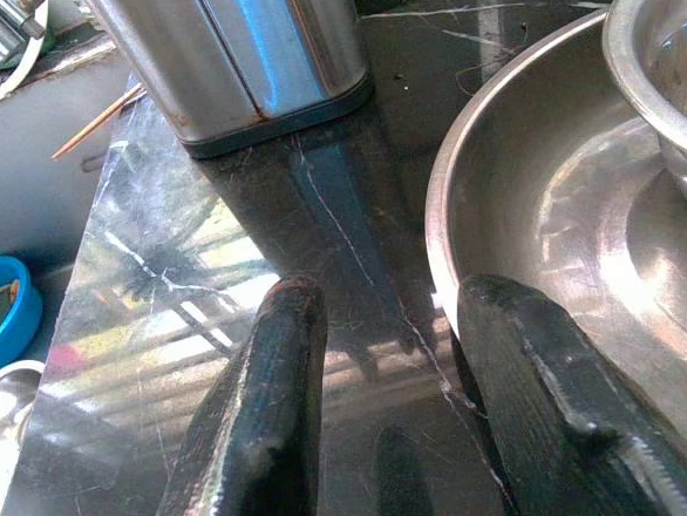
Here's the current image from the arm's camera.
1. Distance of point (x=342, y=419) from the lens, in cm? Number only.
14.1
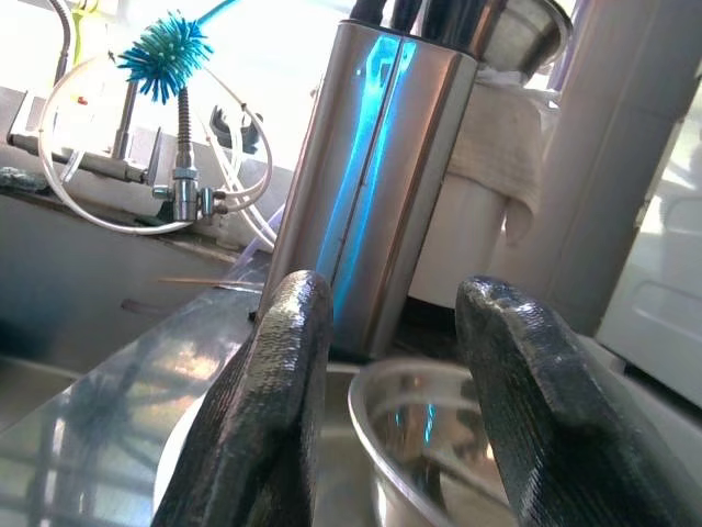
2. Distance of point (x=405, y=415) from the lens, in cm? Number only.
20.8
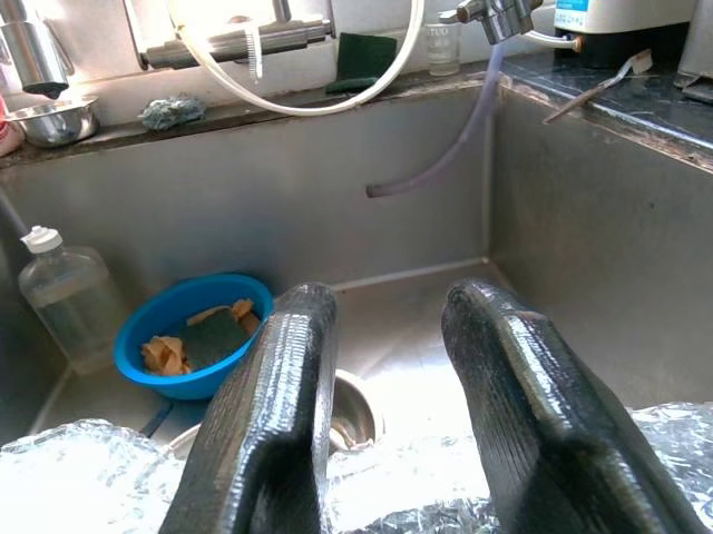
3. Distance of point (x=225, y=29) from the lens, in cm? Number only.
41.2
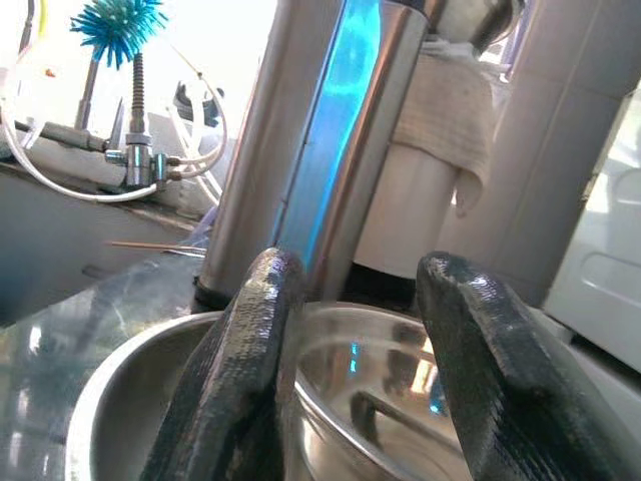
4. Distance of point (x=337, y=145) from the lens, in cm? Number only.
26.5
